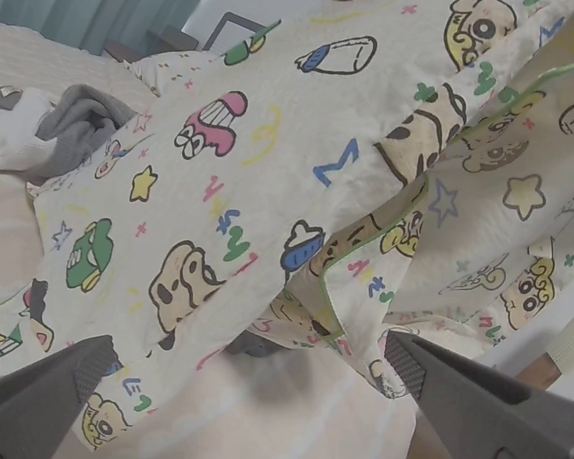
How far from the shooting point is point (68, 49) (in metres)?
0.695

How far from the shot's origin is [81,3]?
826 mm

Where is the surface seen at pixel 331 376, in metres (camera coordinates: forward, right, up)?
(0.348, 0.060, -0.186)

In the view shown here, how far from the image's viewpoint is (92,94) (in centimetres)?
28.4

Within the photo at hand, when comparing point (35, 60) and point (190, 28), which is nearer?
point (35, 60)

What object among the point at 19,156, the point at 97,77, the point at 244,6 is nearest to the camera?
the point at 19,156

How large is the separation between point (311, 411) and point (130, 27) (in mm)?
1754

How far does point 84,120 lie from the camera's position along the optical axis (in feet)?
0.919

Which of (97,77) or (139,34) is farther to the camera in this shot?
(139,34)

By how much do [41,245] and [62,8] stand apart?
4.388 ft

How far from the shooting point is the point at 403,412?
14.64 inches

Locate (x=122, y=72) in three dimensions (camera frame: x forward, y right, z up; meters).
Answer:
(0.825, -0.584, 0.558)

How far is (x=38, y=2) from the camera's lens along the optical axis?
676mm

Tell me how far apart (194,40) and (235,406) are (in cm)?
153.4

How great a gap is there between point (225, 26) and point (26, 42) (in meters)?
0.886

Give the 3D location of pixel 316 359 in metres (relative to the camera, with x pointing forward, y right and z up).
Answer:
(0.355, 0.040, -0.166)

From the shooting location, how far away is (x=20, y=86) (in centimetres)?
35.1

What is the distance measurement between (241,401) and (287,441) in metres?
0.057

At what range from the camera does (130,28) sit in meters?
1.158

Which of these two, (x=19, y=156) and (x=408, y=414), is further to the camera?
(x=408, y=414)

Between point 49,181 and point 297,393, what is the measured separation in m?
0.355

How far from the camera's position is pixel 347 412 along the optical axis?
311 millimetres

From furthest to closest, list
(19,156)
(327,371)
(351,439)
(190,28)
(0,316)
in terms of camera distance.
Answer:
1. (190,28)
2. (327,371)
3. (351,439)
4. (19,156)
5. (0,316)
